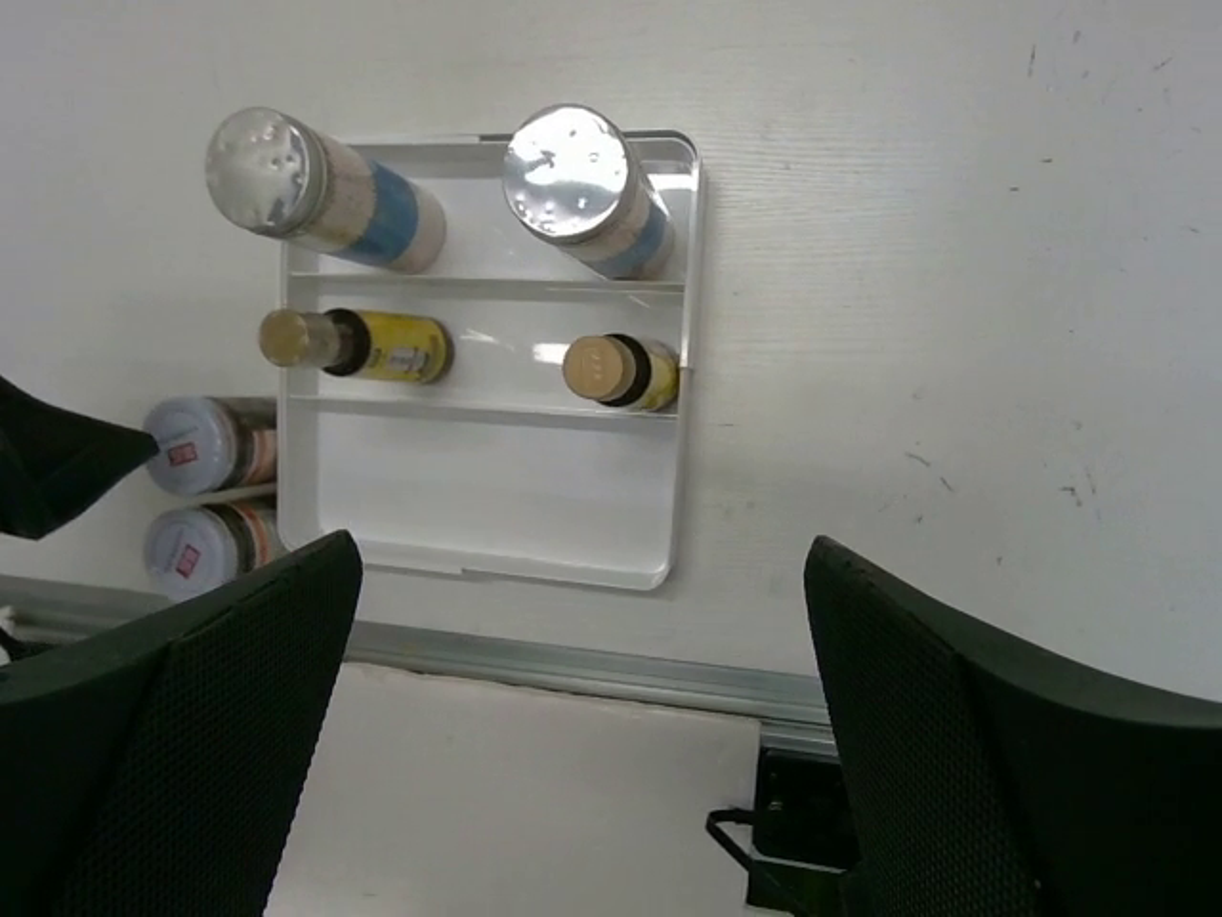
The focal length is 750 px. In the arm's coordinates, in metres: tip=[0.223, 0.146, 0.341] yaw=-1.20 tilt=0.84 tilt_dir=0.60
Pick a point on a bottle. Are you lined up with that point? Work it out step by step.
Bottle: pixel (291, 182)
Where the gripper would land if it went straight down: (730, 457)
Gap right in the picture: about -0.193 m
Gap up in the picture: about 0.133 m
Picture right, in the arm's axes = (cos(yaw), sin(yaw)) = (cos(-1.20), sin(-1.20)) = (0.362, -0.932)
Picture up, in the arm's axes = (-sin(yaw), cos(yaw)) = (0.932, 0.362)
Move = gap right * picture right + gap up * picture up = -0.193 * (0.362, -0.932) + 0.133 * (0.932, 0.362) = (0.054, 0.228) m
Goal = tip + move = (0.223, 0.146) + (0.054, 0.228) = (0.277, 0.374) m
Distance to move = sqrt(0.054^2 + 0.228^2) = 0.234 m
Lined up (within 0.02 m)? 0.234 >= 0.02, so no
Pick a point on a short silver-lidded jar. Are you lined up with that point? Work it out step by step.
Short silver-lidded jar: pixel (579, 190)
Where the gripper would land if it went straight down: (730, 457)
Gap right in the picture: about -0.054 m
Gap up in the picture: about 0.123 m
Picture right, in the arm's axes = (cos(yaw), sin(yaw)) = (cos(-1.20), sin(-1.20)) = (0.362, -0.932)
Picture up, in the arm's axes = (-sin(yaw), cos(yaw)) = (0.932, 0.362)
Move = gap right * picture right + gap up * picture up = -0.054 * (0.362, -0.932) + 0.123 * (0.932, 0.362) = (0.095, 0.095) m
Goal = tip + move = (0.223, 0.146) + (0.095, 0.095) = (0.318, 0.241) m
Distance to move = sqrt(0.095^2 + 0.095^2) = 0.134 m
Lined up (within 0.02 m)? 0.134 >= 0.02, so no
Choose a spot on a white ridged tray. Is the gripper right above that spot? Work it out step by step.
White ridged tray: pixel (485, 469)
Where the gripper would land if it went straight down: (730, 457)
Gap right in the picture: about -0.162 m
Gap up in the picture: about -0.012 m
Picture right, in the arm's axes = (cos(yaw), sin(yaw)) = (cos(-1.20), sin(-1.20)) = (0.362, -0.932)
Picture up, in the arm's axes = (-sin(yaw), cos(yaw)) = (0.932, 0.362)
Move = gap right * picture right + gap up * picture up = -0.162 * (0.362, -0.932) + (-0.012) * (0.932, 0.362) = (-0.070, 0.147) m
Goal = tip + move = (0.223, 0.146) + (-0.070, 0.147) = (0.153, 0.293) m
Distance to move = sqrt((-0.070)^2 + 0.147^2) = 0.163 m
Lined up (within 0.02 m)? 0.163 >= 0.02, so no
